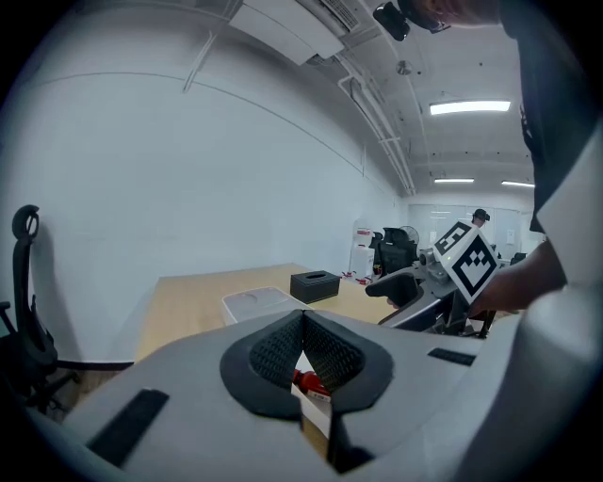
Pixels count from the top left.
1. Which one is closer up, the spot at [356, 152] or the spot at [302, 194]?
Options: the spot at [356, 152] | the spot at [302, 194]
the spot at [302, 194]
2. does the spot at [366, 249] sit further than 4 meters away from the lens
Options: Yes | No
No
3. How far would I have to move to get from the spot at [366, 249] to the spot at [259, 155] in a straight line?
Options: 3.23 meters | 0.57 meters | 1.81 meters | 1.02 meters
1.81 meters
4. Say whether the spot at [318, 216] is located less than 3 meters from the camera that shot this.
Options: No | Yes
Yes
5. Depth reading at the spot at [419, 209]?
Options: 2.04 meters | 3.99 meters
3.99 meters
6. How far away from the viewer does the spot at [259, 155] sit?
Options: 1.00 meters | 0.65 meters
1.00 meters
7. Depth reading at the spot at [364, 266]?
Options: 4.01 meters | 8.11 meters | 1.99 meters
1.99 meters
